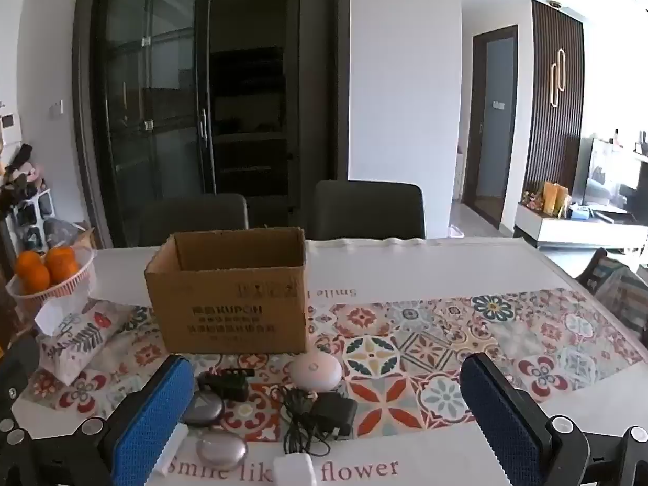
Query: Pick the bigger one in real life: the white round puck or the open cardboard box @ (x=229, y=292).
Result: The open cardboard box.
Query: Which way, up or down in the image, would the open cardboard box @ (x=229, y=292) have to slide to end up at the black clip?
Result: Down.
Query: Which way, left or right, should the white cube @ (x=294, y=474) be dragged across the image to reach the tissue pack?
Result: Left.
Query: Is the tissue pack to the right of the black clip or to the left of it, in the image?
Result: Left.
